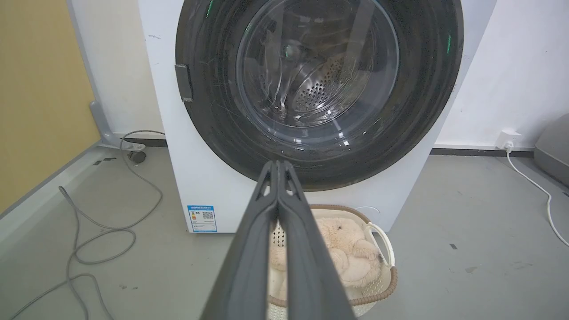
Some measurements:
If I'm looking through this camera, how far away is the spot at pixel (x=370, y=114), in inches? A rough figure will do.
Maybe 19 in.
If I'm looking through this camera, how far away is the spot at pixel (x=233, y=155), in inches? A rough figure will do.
Maybe 18 in.
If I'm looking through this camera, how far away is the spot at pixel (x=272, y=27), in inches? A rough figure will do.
Maybe 15 in.
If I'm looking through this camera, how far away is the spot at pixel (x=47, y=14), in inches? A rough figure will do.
Maybe 26 in.
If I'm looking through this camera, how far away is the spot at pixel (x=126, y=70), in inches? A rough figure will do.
Maybe 35 in.
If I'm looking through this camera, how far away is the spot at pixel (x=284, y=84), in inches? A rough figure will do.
Maybe 18 in.
